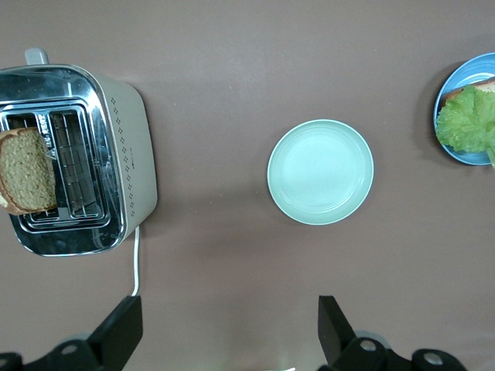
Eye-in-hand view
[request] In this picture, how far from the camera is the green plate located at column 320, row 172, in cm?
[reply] roughly 57.3 cm
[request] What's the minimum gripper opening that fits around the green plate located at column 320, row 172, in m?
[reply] roughly 0.201 m
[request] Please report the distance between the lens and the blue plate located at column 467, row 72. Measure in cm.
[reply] roughly 53.9 cm
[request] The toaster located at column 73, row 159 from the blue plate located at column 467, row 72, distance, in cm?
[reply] roughly 66.9 cm
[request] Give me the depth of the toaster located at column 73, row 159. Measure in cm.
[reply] roughly 39.9 cm
